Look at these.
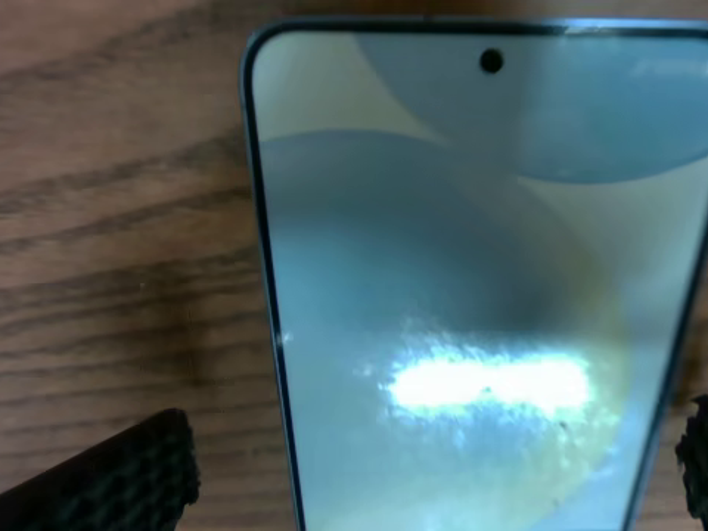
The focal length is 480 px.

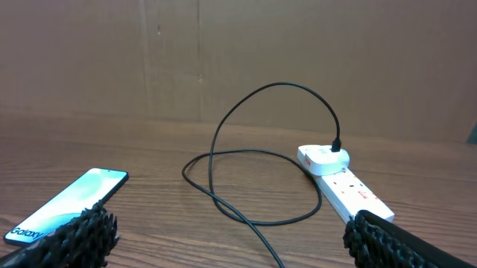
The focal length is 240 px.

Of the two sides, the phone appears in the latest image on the left.
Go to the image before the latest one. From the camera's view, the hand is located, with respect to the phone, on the left.
